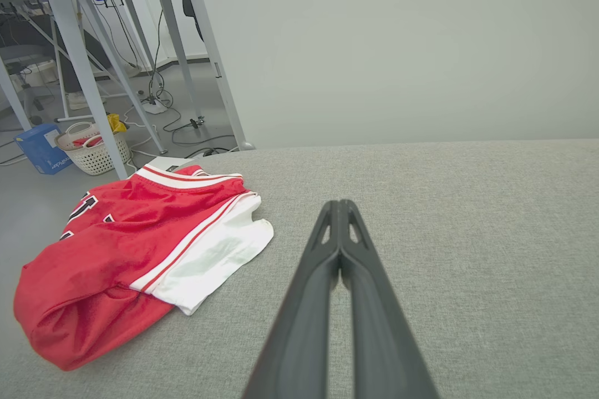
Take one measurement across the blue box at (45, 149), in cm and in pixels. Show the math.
Actual size ≈ 20.9 cm
Edges: (32, 128), (58, 170)
Size in the image = √((58 - 32)² + (170 - 128)²) = 49 px
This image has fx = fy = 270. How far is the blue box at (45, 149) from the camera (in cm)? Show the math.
Depth = focal length · actual size / size in the image = 270 · 20.9 / 49 = 115.2 cm
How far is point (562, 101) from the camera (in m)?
0.568
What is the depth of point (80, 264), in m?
0.212
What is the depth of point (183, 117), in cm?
163.1
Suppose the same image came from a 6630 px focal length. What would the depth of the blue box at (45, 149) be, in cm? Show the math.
Depth = focal length · actual size / size in the image = 6630 · 20.9 / 49 = 2827.9 cm
